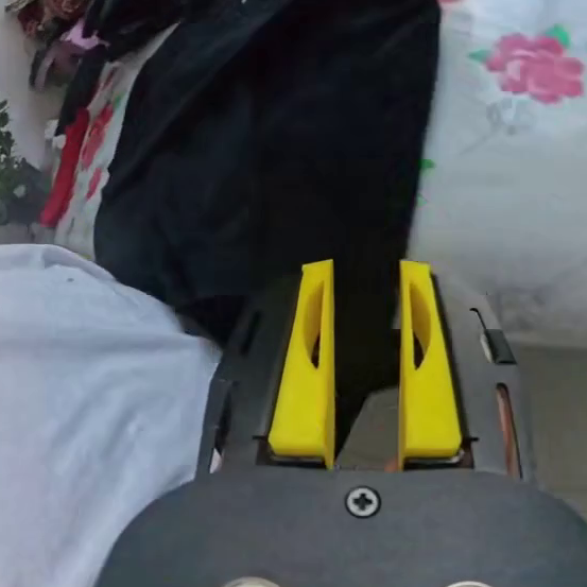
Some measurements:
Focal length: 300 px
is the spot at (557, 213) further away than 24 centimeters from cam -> Nope.
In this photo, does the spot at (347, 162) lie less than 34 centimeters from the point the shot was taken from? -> Yep.
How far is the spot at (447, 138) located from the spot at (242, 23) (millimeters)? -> ~343 millimeters
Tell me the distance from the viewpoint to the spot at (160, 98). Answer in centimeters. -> Its depth is about 37.8 centimeters.
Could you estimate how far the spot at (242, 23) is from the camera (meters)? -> That's 0.303 meters.
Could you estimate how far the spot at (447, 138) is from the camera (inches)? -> Looks like 6.6 inches.
